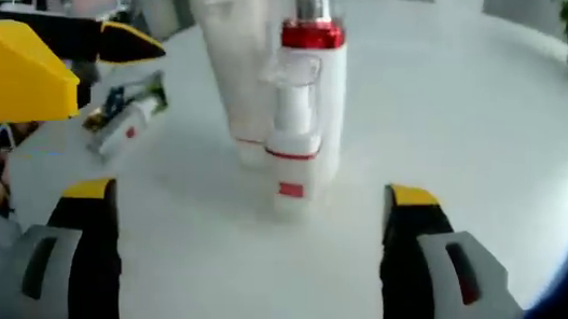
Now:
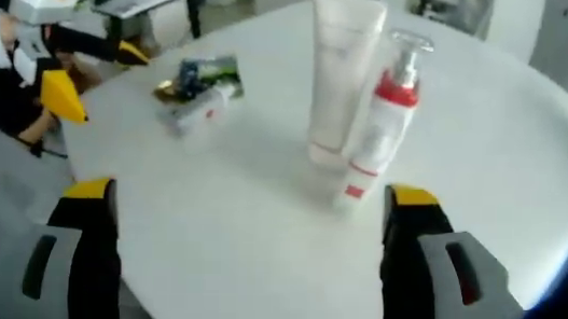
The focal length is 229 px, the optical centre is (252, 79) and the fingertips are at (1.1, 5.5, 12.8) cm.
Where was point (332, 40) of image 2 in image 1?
out of view
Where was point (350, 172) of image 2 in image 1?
[279, 164]
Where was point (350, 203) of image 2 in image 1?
[295, 205]
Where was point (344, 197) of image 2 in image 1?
[283, 200]
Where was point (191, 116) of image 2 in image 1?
[111, 138]
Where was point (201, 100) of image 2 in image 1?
[119, 119]
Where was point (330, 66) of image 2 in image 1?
[219, 30]
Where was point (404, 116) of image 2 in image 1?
[331, 66]
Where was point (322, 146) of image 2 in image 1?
[245, 138]
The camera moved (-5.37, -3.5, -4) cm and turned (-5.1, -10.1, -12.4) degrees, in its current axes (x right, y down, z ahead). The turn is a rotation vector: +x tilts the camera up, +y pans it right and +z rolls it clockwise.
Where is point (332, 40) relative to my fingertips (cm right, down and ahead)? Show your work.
In image 1: out of view, so can't triangulate
Depth: about 17.7 cm
Right of the camera: about 6.5 cm
Down from the camera: about -3.2 cm
Offset = (right, down, depth) - fingertips = (6.5, -3.2, 17.7) - (1.1, 5.5, 12.8) = (5.4, -8.7, 4.9) cm
Between the fingers? no
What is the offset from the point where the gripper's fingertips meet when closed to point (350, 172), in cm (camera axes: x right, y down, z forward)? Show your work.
In image 1: (279, 164)
Lens distortion: too large to triangulate
Depth: about 15.5 cm
Right of the camera: about 7.6 cm
Down from the camera: about 7.2 cm
Offset = (right, down, depth) - fingertips = (7.6, 7.2, 15.5) - (1.1, 5.5, 12.8) = (6.5, 1.7, 2.7) cm
Between the fingers? no
